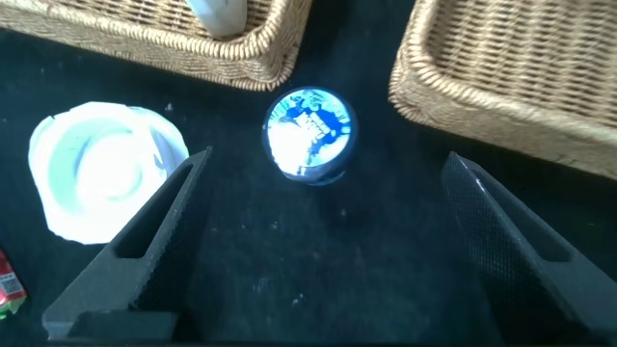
will need to grip the small blue can, how wide is it
Answer:
4.4 cm
For this image, determine the depth of the small blue can.
Answer:
14.8 cm
